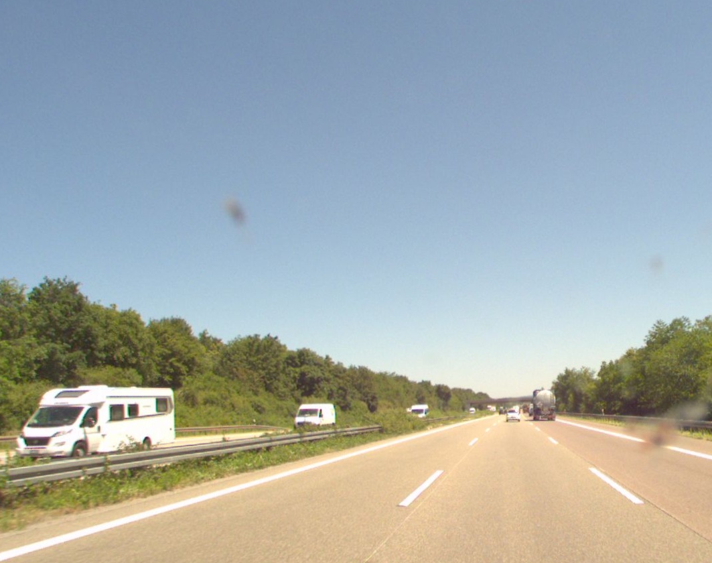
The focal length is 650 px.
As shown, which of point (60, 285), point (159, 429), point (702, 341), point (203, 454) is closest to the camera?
point (203, 454)

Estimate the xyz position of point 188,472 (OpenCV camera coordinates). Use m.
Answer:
(-3.83, 4.53, 16.15)

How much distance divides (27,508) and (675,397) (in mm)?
55901

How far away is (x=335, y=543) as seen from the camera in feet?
23.9

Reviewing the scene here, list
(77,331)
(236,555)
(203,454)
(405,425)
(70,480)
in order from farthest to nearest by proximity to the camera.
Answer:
1. (77,331)
2. (405,425)
3. (203,454)
4. (70,480)
5. (236,555)

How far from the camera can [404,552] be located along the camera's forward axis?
6690 mm

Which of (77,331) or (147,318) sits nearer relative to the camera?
(77,331)

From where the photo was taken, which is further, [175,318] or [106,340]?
[175,318]

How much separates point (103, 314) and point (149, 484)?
60.7m

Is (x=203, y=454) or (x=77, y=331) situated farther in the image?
(x=77, y=331)

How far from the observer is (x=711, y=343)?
4370cm

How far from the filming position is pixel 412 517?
8.78 metres

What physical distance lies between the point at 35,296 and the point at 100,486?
53.7 metres

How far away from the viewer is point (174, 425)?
104 feet

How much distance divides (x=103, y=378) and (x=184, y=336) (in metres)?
27.3

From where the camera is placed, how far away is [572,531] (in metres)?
7.14

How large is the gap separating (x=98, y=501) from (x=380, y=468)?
7030 mm

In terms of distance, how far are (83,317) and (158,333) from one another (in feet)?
42.1

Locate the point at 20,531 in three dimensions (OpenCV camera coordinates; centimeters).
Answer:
(-451, 347, 976)

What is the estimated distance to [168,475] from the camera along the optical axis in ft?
46.3

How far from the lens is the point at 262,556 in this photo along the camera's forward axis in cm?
683

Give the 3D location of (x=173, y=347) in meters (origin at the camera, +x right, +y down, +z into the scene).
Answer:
(-18.46, 7.41, 74.74)

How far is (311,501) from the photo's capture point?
11.1 meters
